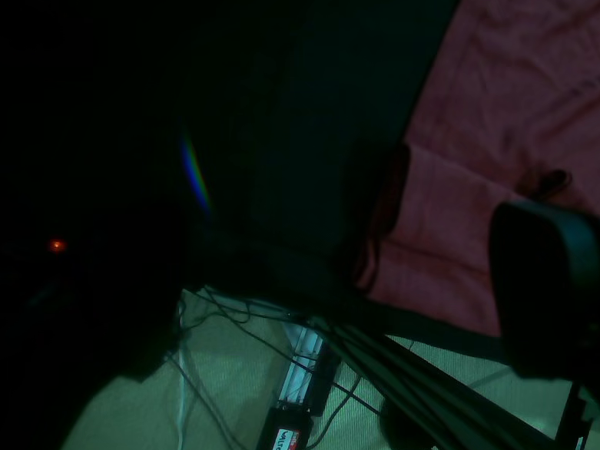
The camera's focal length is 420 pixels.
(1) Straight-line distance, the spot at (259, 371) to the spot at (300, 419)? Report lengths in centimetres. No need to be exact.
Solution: Straight line: 14cm.
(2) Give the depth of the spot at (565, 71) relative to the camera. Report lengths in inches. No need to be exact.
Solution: Approximately 9in.
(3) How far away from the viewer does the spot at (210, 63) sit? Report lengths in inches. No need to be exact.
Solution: Its depth is about 8in.
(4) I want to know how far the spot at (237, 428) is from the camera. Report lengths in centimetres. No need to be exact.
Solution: About 92cm.
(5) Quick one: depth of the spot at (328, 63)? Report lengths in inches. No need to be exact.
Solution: Close to 8in.
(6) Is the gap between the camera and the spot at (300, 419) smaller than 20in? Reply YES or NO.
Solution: NO.
